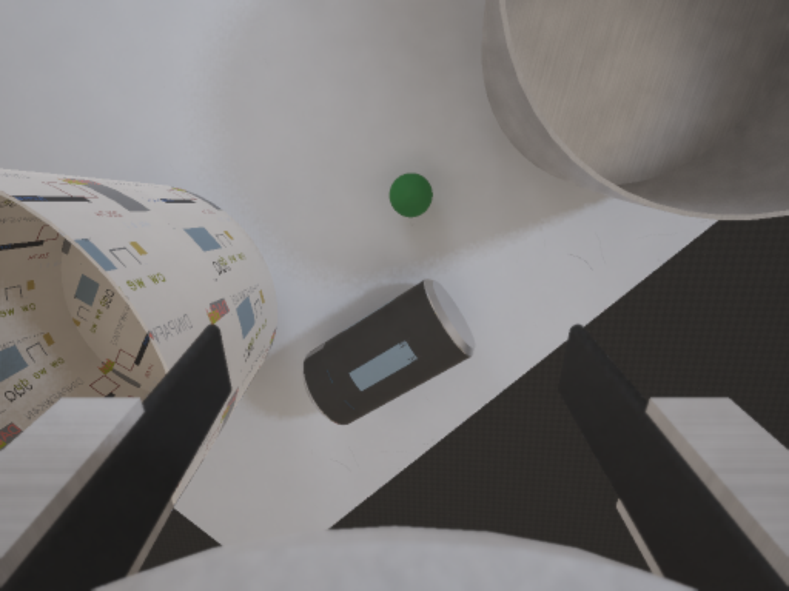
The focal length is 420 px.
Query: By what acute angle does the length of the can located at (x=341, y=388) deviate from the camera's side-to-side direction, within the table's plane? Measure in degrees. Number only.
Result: 35
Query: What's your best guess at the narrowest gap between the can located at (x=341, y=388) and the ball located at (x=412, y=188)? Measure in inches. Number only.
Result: 1.8
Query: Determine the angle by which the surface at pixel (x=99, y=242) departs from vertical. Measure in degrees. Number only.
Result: 6
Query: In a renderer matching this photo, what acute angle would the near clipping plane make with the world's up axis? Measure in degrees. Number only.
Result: 71
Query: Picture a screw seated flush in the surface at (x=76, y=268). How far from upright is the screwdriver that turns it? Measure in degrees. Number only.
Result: 0
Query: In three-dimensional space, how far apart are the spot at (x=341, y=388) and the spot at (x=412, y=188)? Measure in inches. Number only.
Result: 5.9
